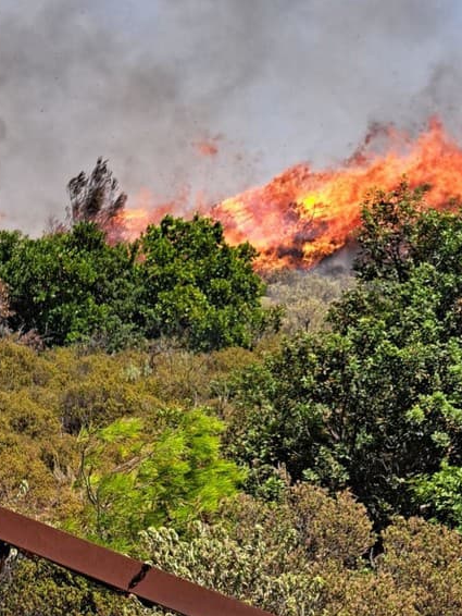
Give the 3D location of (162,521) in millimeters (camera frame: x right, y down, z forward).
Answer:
(-518, 1618, 8193)

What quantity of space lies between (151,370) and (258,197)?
3726 cm

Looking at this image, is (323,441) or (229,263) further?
(229,263)

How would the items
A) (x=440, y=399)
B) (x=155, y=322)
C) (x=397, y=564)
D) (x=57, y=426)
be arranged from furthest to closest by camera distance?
(x=155, y=322)
(x=57, y=426)
(x=440, y=399)
(x=397, y=564)

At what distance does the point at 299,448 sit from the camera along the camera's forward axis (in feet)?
38.7

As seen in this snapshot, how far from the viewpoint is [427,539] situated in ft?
23.9

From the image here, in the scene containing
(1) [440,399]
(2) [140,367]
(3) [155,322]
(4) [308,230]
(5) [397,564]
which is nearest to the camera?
(5) [397,564]

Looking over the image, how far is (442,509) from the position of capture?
10.2 m

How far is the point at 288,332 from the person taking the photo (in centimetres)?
2835

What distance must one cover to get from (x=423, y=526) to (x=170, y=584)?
10.9 feet

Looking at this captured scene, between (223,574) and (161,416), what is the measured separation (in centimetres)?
755

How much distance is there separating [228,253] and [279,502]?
20.6 meters

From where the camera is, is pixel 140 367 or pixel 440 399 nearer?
pixel 440 399

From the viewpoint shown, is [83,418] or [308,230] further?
[308,230]

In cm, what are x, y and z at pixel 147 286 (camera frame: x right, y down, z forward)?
(-228, -59, 2880)

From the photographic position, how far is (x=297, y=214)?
53551mm

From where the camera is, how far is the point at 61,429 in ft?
54.7

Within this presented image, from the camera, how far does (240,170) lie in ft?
208

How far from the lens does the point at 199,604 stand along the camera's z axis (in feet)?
16.1

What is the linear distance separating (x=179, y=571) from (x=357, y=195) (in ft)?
155

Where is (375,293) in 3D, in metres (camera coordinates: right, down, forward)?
(1.86, -0.19, 13.47)

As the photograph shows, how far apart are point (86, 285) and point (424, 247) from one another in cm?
1644

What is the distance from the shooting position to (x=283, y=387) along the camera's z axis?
12333 mm
